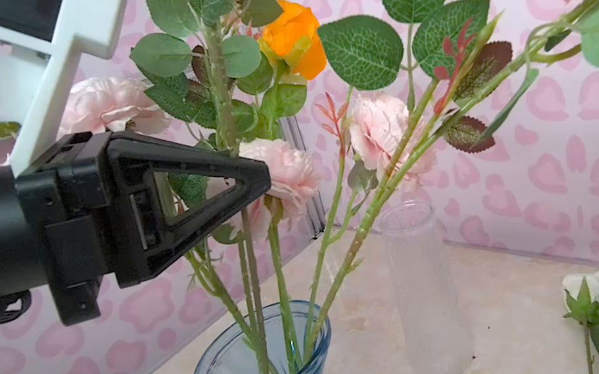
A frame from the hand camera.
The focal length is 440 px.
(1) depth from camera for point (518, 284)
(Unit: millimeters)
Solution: 597
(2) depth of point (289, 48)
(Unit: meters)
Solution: 0.408
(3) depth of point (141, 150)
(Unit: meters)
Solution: 0.233
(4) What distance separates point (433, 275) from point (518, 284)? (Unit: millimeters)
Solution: 223
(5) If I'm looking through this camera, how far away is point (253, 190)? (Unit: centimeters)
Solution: 26.5
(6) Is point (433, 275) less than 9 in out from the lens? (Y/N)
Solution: N
